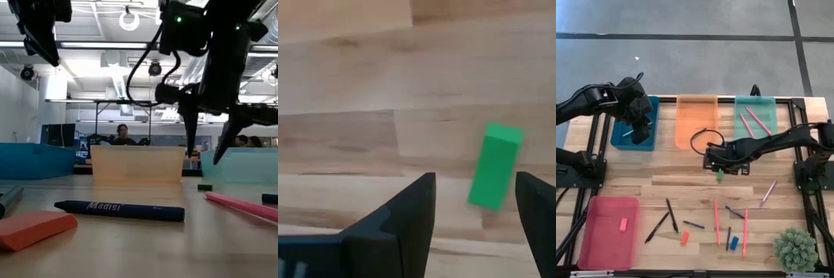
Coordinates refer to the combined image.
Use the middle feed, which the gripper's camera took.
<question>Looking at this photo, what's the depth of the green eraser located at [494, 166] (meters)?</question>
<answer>0.135 m.</answer>
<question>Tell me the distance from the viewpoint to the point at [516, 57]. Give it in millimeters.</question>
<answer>121 mm.</answer>
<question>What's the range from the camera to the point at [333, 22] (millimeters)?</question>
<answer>154 mm.</answer>
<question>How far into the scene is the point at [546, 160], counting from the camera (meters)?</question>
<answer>0.129 m.</answer>
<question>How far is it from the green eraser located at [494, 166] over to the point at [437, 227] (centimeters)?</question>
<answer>6.2 cm.</answer>
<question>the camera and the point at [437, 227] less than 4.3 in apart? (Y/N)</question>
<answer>N.</answer>
